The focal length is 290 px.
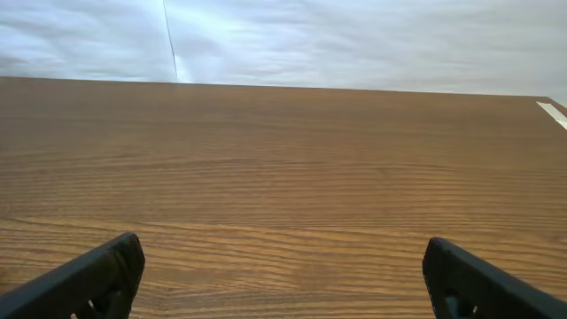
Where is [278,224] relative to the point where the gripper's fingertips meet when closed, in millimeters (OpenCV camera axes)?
(-4, 38, 223)

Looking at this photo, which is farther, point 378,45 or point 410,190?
point 378,45

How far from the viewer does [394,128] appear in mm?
498

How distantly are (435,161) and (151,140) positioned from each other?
43.0 centimetres

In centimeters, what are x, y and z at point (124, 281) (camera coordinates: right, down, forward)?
(-4.8, 3.6, 8.7)

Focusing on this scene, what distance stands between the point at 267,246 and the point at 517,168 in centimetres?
38.5

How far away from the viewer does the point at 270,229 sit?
12.45 inches

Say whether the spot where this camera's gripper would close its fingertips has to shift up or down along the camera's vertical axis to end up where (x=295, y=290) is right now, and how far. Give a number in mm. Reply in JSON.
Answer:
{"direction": "down", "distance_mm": 85}

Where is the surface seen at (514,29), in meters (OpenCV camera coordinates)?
(0.439, -0.252, 0.545)

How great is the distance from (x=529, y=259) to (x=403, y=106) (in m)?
0.34

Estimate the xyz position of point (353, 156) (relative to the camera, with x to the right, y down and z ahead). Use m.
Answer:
(0.105, -0.009, 0.429)

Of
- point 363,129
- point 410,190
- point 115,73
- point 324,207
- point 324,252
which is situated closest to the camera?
point 324,252

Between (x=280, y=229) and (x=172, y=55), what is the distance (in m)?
0.46

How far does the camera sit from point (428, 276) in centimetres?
9.6

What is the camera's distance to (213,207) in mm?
339

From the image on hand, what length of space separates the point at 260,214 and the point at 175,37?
16.85 inches

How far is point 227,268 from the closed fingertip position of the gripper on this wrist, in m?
0.20

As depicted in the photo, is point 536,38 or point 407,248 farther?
point 536,38

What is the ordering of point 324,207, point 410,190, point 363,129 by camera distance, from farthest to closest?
point 363,129 > point 410,190 > point 324,207

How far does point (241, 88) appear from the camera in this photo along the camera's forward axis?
609 mm

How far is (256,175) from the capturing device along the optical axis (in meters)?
0.39

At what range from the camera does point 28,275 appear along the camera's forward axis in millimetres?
264

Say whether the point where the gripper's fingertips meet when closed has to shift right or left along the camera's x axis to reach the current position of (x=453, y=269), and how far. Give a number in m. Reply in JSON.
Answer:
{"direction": "right", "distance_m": 0.049}

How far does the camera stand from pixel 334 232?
31.6 centimetres

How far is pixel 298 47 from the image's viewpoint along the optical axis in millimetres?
573

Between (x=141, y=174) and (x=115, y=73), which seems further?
(x=115, y=73)

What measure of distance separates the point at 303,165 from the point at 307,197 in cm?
6.4
